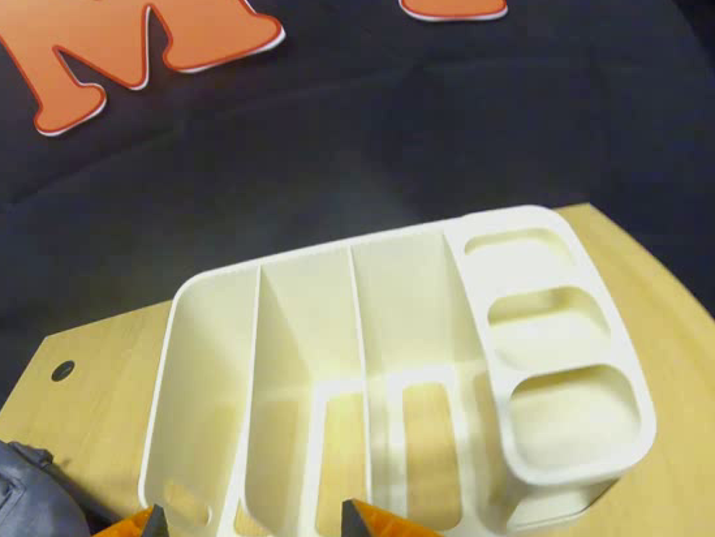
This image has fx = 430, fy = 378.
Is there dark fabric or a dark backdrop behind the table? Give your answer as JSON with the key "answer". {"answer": "yes"}
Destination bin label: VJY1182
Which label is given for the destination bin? The destination bin's label is VJY1182.
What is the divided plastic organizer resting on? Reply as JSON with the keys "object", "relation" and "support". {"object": "divided plastic organizer", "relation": "on", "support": "wooden tabletop"}
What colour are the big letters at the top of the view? Orange with pale edges
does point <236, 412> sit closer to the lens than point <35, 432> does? Yep.
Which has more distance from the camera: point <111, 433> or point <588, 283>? Point <111, 433>.
